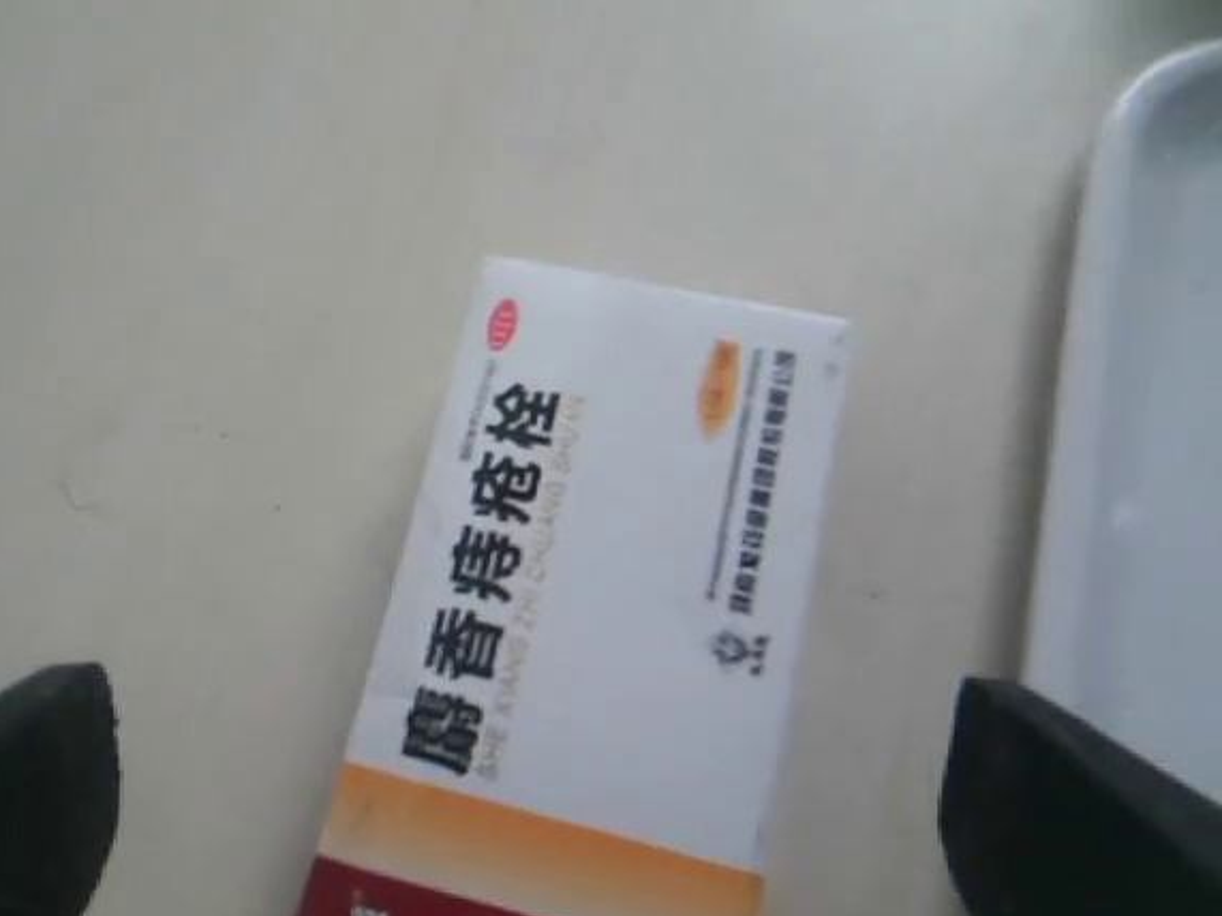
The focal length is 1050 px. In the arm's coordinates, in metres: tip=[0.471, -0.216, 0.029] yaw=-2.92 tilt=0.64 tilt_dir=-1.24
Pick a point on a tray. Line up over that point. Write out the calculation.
Tray: pixel (1137, 429)
Spot straight below the gripper: (555, 748)
Gap right in the image ≈ 0.096 m
Gap up in the image ≈ 0.053 m
Image right, in the arm's axes = (cos(yaw), sin(yaw)) = (cos(-2.92), sin(-2.92)) = (-0.976, -0.220)
Image up, in the arm's axes = (-sin(yaw), cos(yaw)) = (0.220, -0.976)
Move = gap right · image right + gap up · image up = 0.096 · (-0.976, -0.220) + 0.053 · (0.220, -0.976) = (-0.082, -0.073) m
Goal = tip + move = (0.471, -0.216) + (-0.082, -0.073) = (0.389, -0.289) m
Length of the move = √((-0.082)² + (-0.073)²) = 0.110 m
Lined up to begin with (within 0.02 m)? 0.110 ≥ 0.02, so no
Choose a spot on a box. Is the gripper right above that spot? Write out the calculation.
Box: pixel (604, 640)
Spot straight below the gripper: (555, 748)
Gap right in the image ≈ 0.007 m
Gap up in the image ≈ 0.014 m
Image right, in the arm's axes = (cos(yaw), sin(yaw)) = (cos(-2.92), sin(-2.92)) = (-0.976, -0.220)
Image up, in the arm's axes = (-sin(yaw), cos(yaw)) = (0.220, -0.976)
Move = gap right · image right + gap up · image up = 0.007 · (-0.976, -0.220) + 0.014 · (0.220, -0.976) = (-0.004, -0.015) m
Goal = tip + move = (0.471, -0.216) + (-0.004, -0.015) = (0.467, -0.231) m
Length of the move = √((-0.004)² + (-0.015)²) = 0.016 m
Lined up (within 0.02 m)? 0.016 < 0.02, so yes
